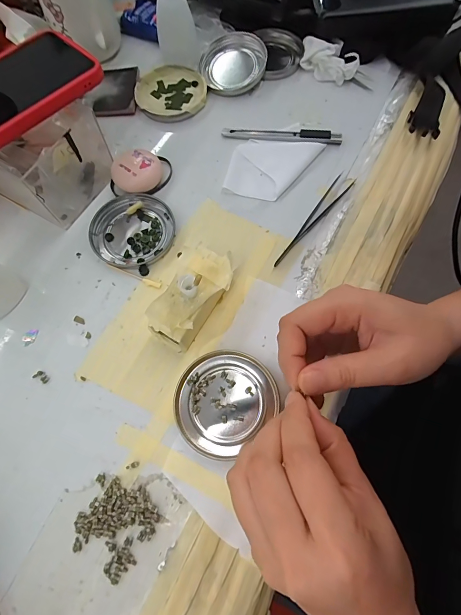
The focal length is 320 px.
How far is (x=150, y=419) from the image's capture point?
25.3cm

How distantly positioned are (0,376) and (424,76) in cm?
51.7

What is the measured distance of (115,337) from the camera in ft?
0.909

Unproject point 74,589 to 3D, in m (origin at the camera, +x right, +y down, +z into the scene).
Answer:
(-0.105, 0.190, 0.217)

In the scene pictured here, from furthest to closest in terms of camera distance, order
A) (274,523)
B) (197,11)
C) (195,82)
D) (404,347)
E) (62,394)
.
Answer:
(197,11) > (195,82) > (62,394) > (404,347) > (274,523)

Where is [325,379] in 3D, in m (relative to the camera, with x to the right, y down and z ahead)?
(0.055, 0.042, 0.187)

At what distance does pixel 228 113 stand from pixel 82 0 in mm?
180

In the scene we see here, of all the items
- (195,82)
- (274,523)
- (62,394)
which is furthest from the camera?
(195,82)

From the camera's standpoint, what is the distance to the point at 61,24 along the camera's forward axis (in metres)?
0.355

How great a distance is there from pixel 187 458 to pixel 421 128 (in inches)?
15.15

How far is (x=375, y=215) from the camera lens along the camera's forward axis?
1.001 ft

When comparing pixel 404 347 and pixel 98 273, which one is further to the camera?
pixel 98 273

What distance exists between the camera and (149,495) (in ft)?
0.770

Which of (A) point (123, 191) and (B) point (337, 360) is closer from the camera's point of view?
(B) point (337, 360)

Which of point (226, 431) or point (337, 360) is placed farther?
point (226, 431)

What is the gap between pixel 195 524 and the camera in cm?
22.8

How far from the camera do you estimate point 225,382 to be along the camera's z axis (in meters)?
0.259

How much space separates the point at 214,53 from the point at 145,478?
18.09 inches

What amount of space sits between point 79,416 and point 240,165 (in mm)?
279

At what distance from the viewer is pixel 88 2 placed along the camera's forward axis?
1.078 feet

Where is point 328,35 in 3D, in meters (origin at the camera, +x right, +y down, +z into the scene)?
(0.113, -0.313, 0.371)

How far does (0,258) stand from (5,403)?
13.8 cm

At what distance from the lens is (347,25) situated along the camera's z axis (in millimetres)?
363
